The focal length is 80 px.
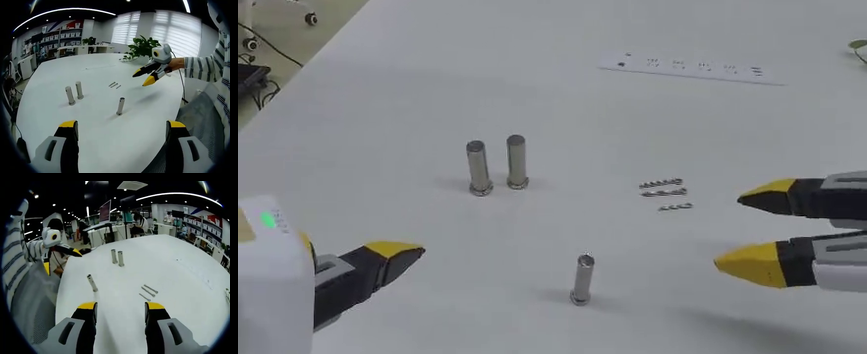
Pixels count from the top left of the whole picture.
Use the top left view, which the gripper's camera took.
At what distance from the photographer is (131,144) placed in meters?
0.154

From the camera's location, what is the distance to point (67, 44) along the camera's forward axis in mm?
3631

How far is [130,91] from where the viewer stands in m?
0.355

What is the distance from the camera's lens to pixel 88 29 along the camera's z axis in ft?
13.014

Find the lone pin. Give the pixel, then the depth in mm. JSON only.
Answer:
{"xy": [120, 106], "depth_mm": 219}

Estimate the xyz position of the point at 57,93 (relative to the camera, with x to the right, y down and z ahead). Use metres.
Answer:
(-0.247, 0.028, 0.270)

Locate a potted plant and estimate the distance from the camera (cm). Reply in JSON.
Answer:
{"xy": [145, 46], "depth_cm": 74.0}

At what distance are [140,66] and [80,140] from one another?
0.827 meters

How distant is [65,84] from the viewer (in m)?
0.332

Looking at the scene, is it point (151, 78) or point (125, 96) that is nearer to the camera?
point (151, 78)

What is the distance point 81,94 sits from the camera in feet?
0.874

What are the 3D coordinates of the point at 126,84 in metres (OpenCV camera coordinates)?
(0.061, -0.008, 0.403)

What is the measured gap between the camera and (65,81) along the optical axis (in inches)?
13.85

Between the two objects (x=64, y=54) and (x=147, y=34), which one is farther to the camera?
(x=64, y=54)

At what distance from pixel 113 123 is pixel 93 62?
0.599 m

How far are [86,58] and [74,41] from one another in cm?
454.0

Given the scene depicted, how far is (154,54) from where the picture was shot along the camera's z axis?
269mm

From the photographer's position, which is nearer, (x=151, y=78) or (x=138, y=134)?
(x=138, y=134)

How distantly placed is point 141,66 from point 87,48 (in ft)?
8.342
